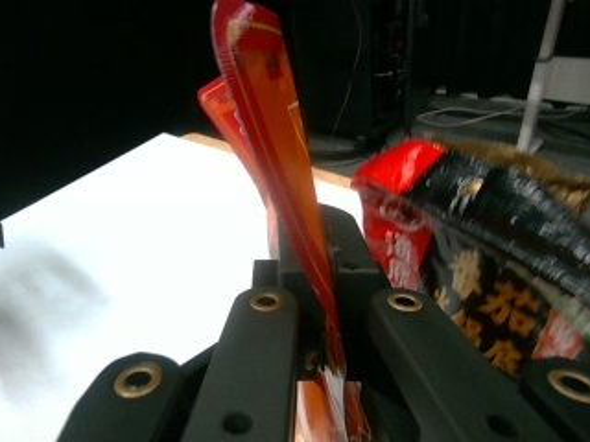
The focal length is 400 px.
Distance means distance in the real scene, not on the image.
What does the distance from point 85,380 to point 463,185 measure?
35.9 centimetres

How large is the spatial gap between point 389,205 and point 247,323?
0.170 metres

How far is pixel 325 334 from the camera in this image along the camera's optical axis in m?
0.078

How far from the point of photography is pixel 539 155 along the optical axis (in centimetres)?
166.4

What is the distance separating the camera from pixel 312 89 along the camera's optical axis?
161.4 centimetres

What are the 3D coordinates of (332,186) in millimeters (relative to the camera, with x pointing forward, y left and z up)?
(551, -51, 47)

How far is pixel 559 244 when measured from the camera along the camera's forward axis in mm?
151

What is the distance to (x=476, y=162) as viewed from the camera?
18.4 cm

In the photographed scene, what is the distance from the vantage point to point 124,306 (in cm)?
42.4

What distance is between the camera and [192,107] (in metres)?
1.632

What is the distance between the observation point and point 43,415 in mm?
334

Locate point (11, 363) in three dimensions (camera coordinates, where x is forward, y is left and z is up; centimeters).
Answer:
(38.0, 28.2, -14.2)

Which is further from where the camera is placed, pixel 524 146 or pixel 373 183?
pixel 524 146

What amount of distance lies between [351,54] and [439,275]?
1.477 metres

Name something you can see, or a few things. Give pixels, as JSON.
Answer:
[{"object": "bag", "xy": [279, 118]}]

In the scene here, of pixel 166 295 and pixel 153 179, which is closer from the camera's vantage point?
pixel 166 295

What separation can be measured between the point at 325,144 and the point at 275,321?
1.903 metres

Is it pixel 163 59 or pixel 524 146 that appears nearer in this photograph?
pixel 163 59
